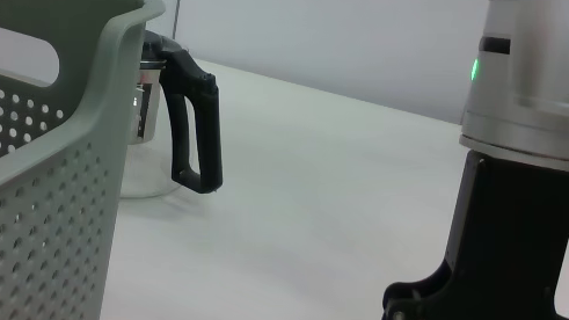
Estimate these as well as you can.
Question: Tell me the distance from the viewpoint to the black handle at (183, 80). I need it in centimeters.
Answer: 51.5 cm.

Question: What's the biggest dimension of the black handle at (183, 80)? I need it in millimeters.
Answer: 109 mm.

